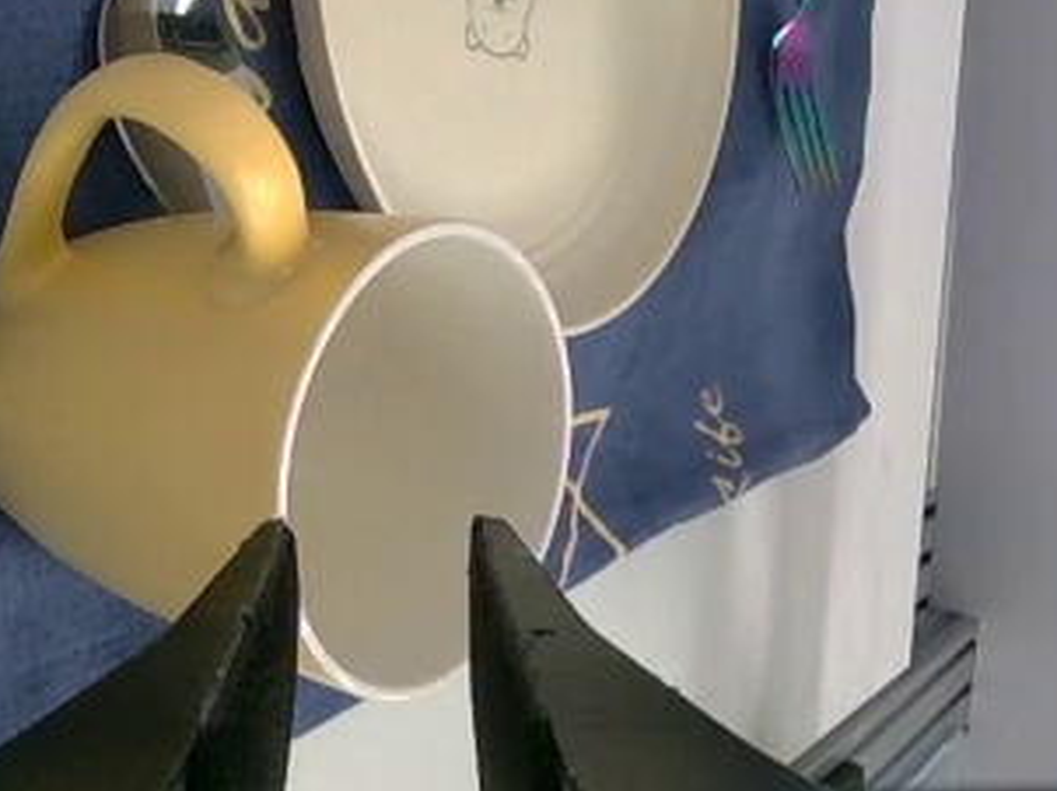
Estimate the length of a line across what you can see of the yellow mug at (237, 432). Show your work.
Physical size: about 7.8 cm
Edges: (140, 602), (363, 214)
Size in pixels = sqrt((363 - 140)^2 + (602 - 214)^2) = 448 px
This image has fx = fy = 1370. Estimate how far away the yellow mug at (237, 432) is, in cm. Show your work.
Distance = focal length * physical size / size in pixels = 1370 * 7.8 / 448 = 23.9 cm
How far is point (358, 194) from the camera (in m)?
0.33
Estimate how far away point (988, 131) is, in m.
0.81
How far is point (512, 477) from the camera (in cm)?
26.1
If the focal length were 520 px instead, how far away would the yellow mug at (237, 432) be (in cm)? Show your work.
Distance = focal length * physical size / size in pixels = 520 * 7.8 / 448 = 9.1 cm
